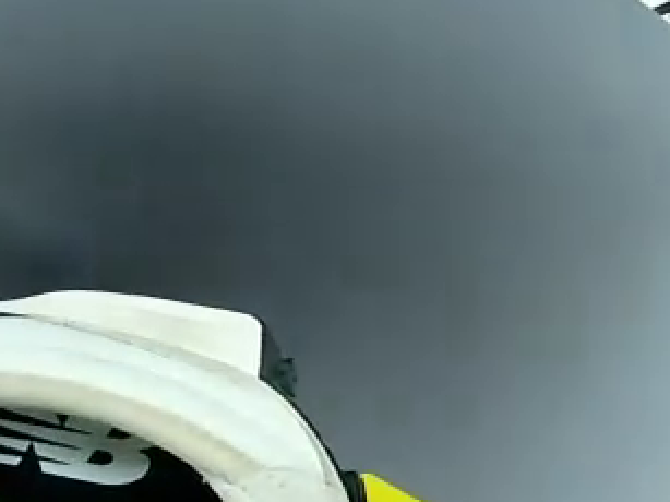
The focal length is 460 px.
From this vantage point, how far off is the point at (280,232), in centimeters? 25
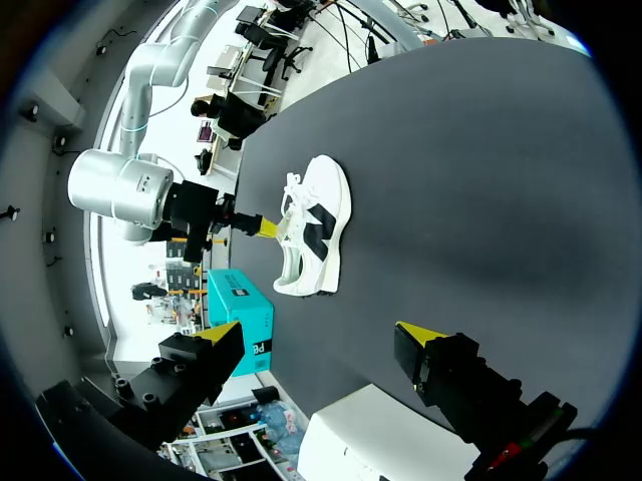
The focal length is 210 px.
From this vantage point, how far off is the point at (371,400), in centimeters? 29
